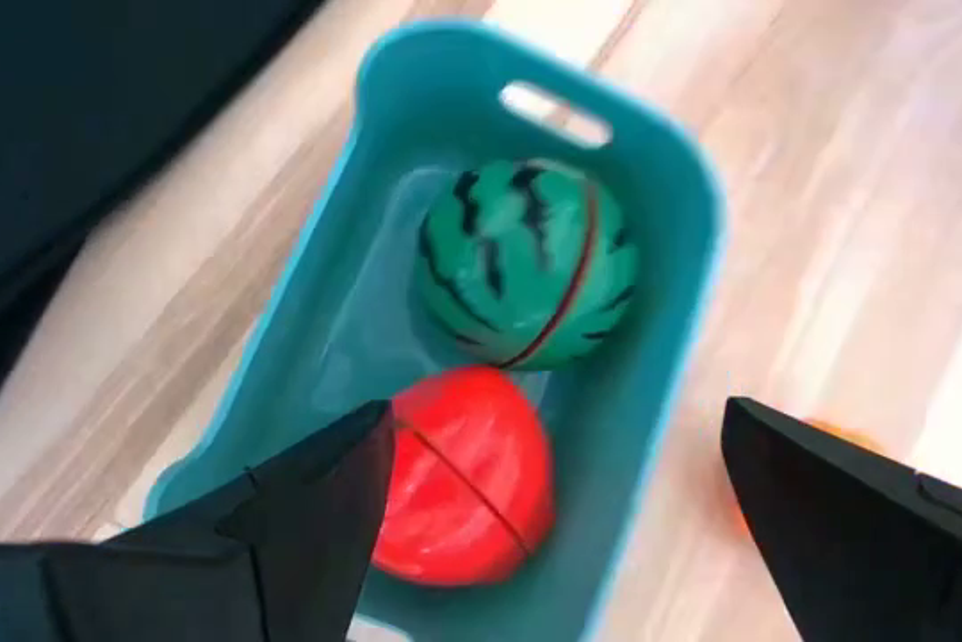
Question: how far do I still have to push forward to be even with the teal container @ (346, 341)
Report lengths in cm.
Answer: approximately 7.2 centimeters

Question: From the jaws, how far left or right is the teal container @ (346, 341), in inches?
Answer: left by 2.3 inches

